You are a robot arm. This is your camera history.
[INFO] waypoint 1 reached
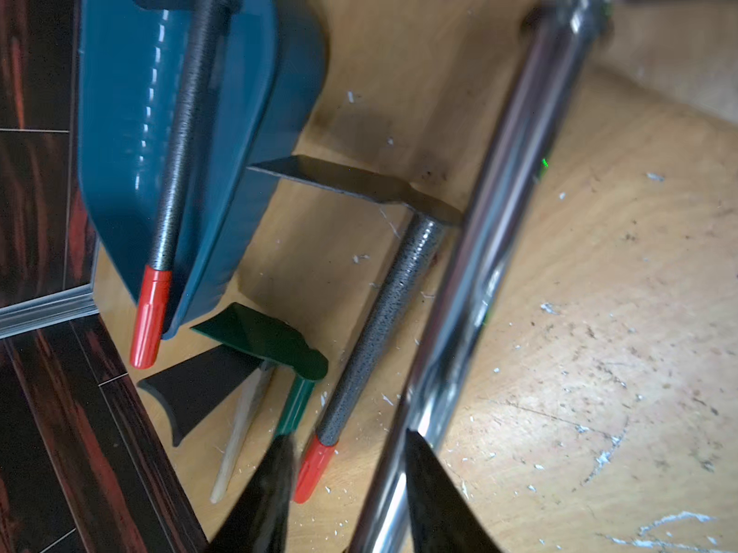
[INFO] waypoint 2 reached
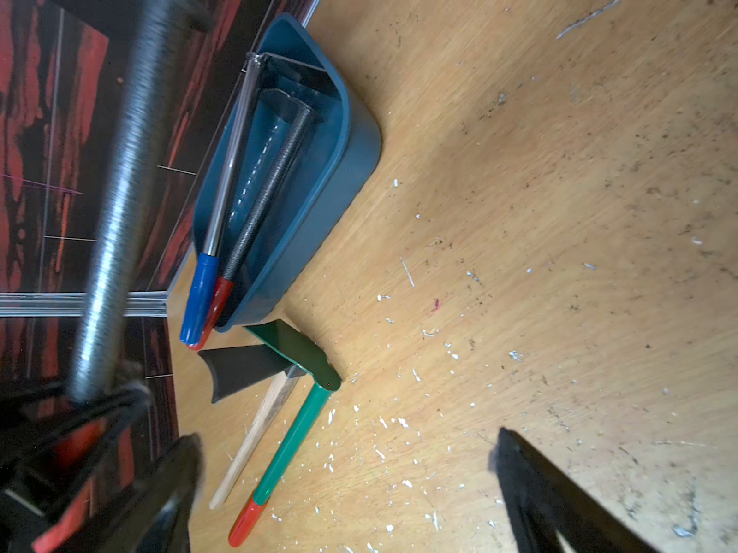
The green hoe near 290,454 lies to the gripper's left.
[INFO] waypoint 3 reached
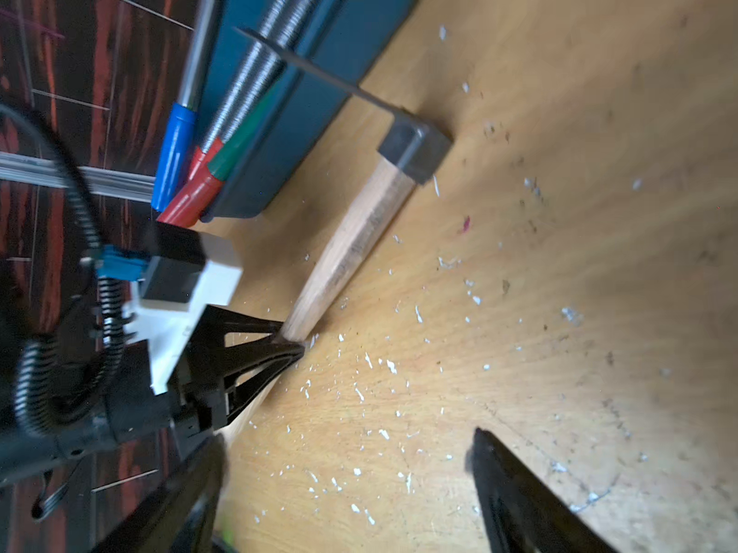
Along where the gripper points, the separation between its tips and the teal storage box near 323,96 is 23.5 centimeters.
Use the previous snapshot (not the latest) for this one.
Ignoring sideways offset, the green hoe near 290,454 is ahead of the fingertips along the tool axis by 19.4 centimeters.
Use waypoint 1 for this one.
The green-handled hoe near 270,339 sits 21.4 centimeters from the gripper's fingertips.
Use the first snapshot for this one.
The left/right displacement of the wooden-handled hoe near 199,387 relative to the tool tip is 12.1 centimeters to the left.
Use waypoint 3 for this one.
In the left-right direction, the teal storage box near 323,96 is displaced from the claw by 1.7 centimeters to the left.
